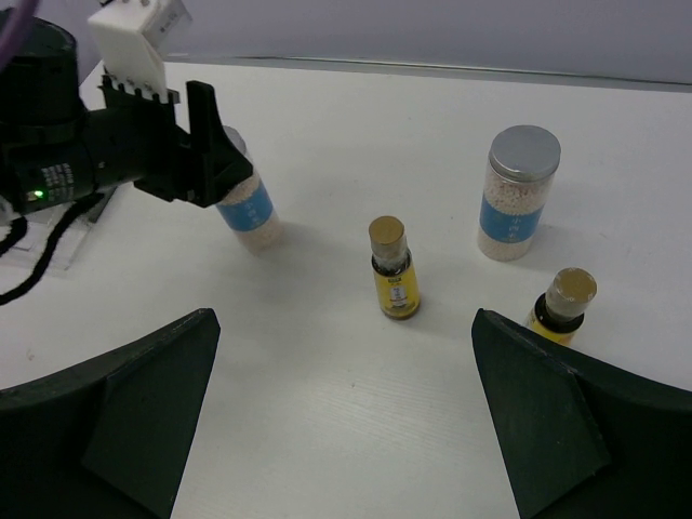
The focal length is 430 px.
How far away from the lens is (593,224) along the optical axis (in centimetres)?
47.6

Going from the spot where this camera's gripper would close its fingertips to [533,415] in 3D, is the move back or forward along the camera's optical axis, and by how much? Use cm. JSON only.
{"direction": "back", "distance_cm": 5.0}

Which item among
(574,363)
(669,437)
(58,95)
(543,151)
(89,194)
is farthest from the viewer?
(543,151)

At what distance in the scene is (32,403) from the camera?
0.067 m

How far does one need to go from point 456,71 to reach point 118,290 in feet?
1.952

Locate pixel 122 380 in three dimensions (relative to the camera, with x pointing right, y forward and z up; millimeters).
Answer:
(-46, 89, -26)

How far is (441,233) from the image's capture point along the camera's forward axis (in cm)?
50.7

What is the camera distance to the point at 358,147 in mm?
603

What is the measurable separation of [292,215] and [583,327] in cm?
36.0

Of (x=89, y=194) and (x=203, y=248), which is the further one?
(x=203, y=248)

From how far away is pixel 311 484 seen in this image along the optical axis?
1.311ft

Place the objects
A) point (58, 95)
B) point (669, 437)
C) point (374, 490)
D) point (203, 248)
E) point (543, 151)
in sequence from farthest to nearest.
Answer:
point (203, 248) → point (374, 490) → point (543, 151) → point (58, 95) → point (669, 437)

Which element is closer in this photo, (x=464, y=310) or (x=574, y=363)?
(x=574, y=363)

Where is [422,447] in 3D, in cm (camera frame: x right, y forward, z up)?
(7.5, 39.8, -17.7)

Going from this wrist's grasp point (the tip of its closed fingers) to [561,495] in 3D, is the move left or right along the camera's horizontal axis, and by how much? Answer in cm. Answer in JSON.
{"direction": "right", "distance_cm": 4.5}

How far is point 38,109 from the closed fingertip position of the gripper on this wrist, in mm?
219

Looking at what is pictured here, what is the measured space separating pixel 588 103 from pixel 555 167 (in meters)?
0.294

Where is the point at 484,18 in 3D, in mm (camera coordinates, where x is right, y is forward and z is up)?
(204, 604, 342)

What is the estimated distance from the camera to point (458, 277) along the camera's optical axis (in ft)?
1.558

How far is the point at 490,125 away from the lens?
57.8 cm

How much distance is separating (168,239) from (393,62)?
1.522 ft

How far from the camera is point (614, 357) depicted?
403 millimetres

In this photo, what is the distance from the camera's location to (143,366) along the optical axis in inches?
3.83

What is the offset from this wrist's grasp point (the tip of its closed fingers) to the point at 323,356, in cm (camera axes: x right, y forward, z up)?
(-2.0, 31.1, -8.5)

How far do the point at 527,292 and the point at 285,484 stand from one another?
312mm

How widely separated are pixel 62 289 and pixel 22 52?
1.469ft

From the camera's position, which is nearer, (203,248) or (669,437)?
(669,437)
